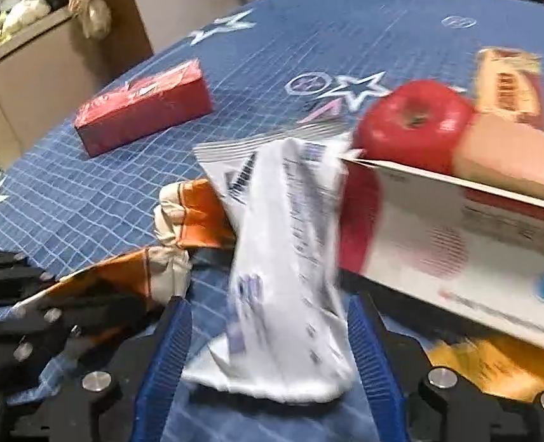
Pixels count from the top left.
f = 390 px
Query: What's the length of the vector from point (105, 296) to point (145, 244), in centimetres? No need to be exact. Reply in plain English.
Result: I'd say 7 centimetres.
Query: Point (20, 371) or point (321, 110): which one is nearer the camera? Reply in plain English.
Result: Point (20, 371).
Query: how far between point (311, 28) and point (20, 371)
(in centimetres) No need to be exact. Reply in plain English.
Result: 49 centimetres or so.
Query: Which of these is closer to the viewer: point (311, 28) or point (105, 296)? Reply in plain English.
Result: Point (105, 296) is closer.
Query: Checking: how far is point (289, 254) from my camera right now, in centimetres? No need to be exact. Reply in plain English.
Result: Point (289, 254) sits about 16 centimetres away.
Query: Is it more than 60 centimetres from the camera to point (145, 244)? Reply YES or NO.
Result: NO
